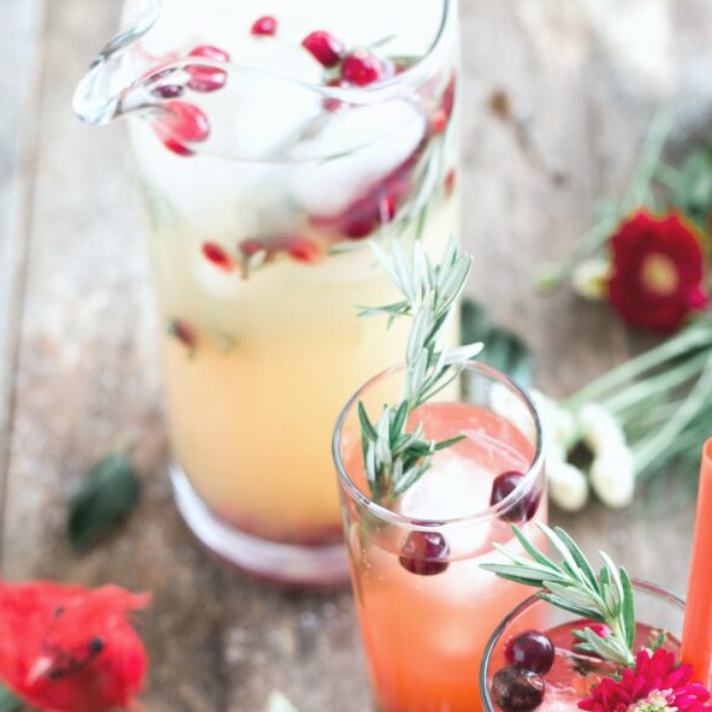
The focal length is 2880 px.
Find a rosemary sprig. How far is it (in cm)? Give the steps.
Position in the image: (422, 366)
Edge pixels: (387, 504), (448, 239)
Size in the image = sqrt((448 - 387)**2 + (504 - 239)**2) = 272 px
True size ~ 7.9 cm
Distance = focal length * true size / size in the image = 2880 * 7.9 / 272 = 83.6 cm
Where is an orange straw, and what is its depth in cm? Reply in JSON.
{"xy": [710, 550], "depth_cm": 77.3}
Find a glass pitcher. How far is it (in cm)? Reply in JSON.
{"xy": [280, 187], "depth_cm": 86.4}
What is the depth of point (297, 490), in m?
0.966
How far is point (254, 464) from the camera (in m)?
0.961
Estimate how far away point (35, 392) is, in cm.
105.2
